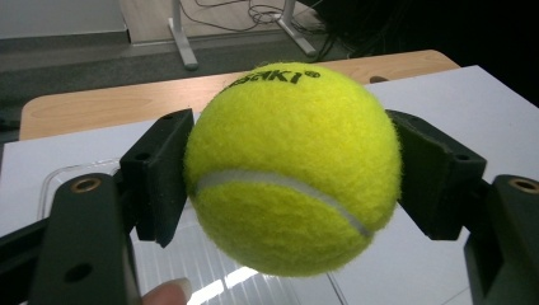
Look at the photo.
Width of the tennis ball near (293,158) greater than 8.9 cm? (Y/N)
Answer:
N
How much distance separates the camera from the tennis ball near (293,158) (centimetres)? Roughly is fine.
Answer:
7
